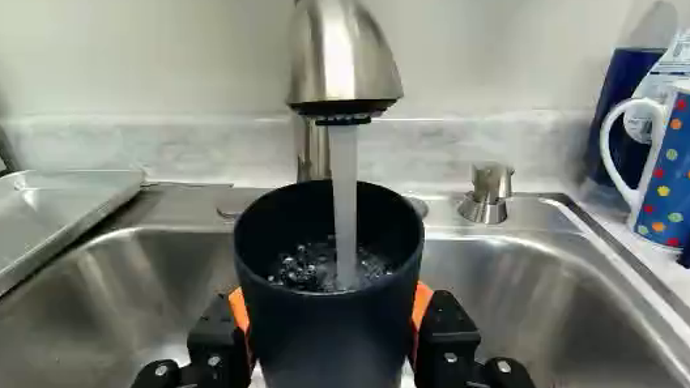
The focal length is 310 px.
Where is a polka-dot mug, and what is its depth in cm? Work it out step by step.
Pixel: (681, 201)
Edge pixels: (667, 105), (667, 247)
Apparent size = 247 - 105 = 142 px
Actual size: about 13.5 cm
Depth = focal length * actual size / apparent size = 310 * 13.5 / 142 = 29.5 cm
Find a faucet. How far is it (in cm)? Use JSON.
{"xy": [345, 81], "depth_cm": 11.6}
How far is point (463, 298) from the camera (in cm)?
35.5
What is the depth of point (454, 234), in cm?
33.7
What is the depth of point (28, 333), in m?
0.290
